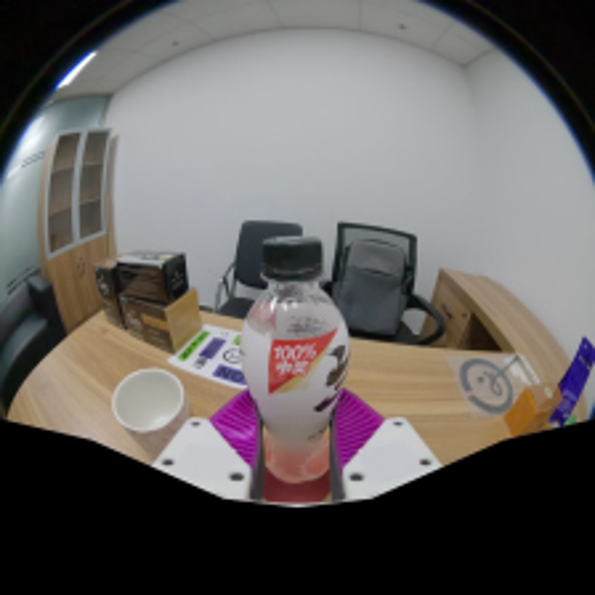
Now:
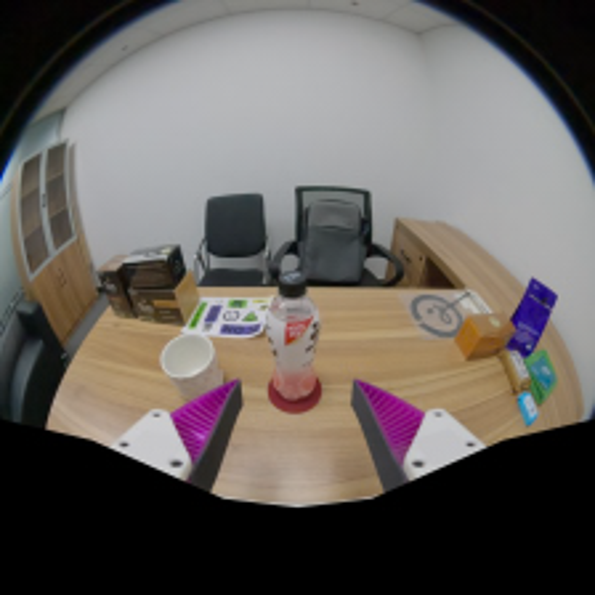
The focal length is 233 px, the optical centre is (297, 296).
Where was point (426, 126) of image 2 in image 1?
[474, 170]
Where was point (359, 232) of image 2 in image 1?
[402, 279]
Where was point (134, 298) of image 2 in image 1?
[123, 306]
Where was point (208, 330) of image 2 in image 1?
[199, 368]
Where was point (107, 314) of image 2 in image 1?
[99, 317]
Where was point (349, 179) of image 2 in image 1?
[394, 222]
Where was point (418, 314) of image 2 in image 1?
[468, 384]
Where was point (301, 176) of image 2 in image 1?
[345, 213]
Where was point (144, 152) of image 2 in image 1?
[186, 161]
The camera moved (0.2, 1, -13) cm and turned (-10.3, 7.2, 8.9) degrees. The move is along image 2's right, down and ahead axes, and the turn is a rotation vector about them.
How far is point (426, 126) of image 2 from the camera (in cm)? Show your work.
Match in image 1: (474, 170)
Lens distortion: too large to triangulate
Depth ~ 112.0 cm
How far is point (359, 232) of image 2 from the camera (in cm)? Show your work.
Match in image 1: (402, 279)
Lens distortion: too large to triangulate
Depth ~ 110.5 cm
